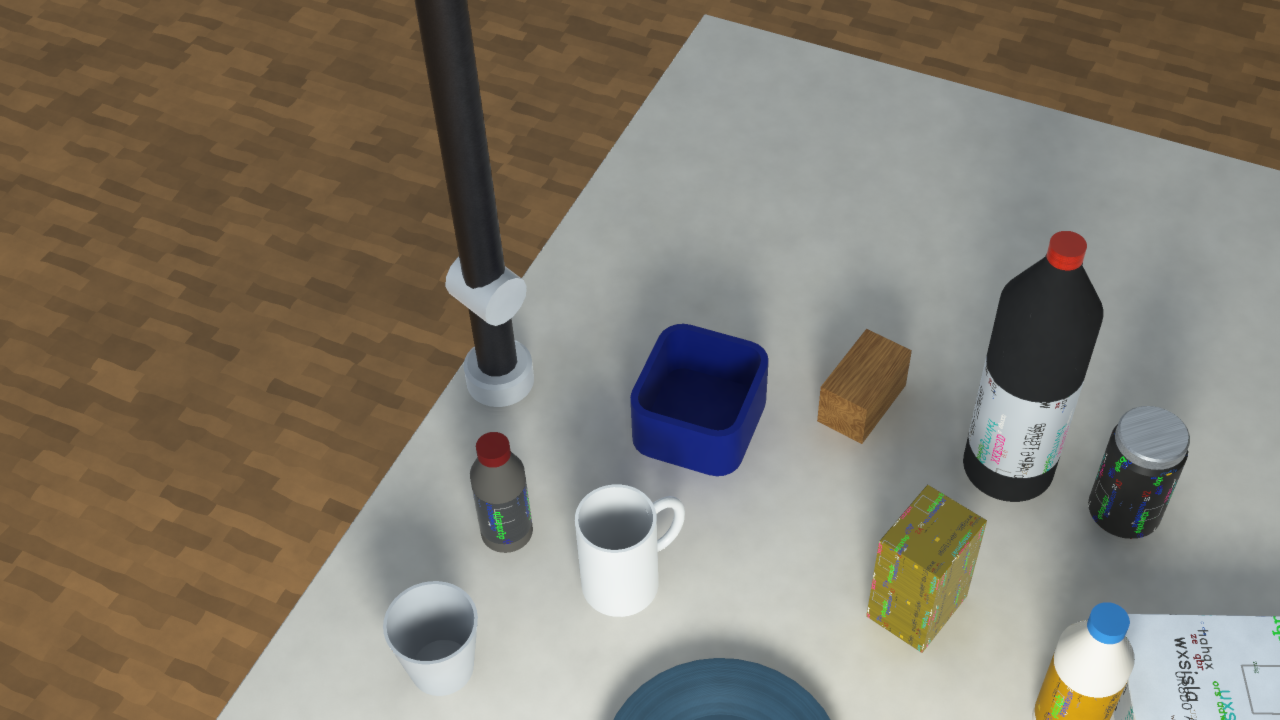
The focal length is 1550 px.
Say the depth of the bottle at (x=500, y=495). -> approx. 4.6 ft
Depth comparison between the point at (x=178, y=315) and the box at (x=925, y=567): which is farther? -> the point at (x=178, y=315)
Work out how far the block at (x=863, y=386) is from the camera's viewpoint. -> approx. 4.9 ft
